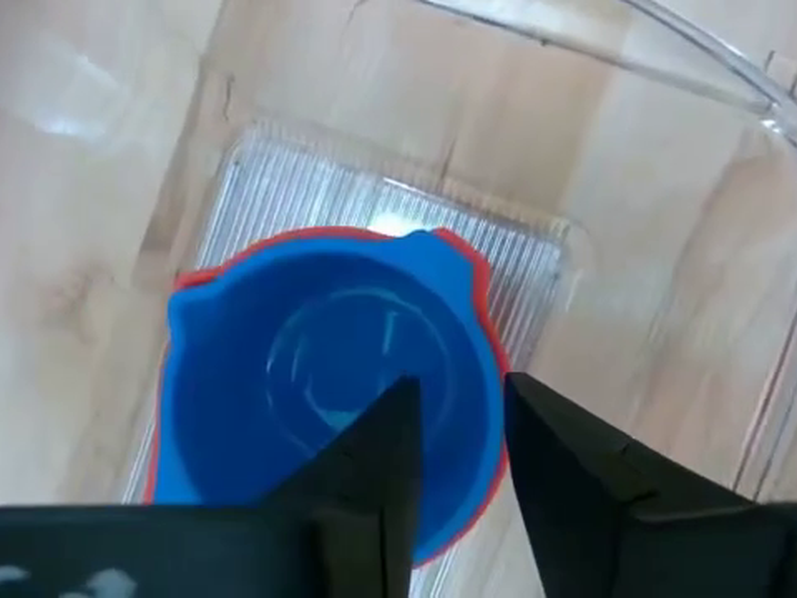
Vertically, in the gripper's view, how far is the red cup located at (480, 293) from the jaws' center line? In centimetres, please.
1.6 cm up.

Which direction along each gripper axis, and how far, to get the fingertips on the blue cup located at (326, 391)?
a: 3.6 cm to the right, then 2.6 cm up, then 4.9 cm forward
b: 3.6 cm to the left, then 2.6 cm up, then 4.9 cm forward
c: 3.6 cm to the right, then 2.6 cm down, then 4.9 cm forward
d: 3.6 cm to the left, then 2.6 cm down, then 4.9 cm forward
d

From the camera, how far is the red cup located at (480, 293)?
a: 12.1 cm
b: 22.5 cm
a

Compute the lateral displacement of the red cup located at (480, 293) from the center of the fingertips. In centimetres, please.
0.5 cm to the right.

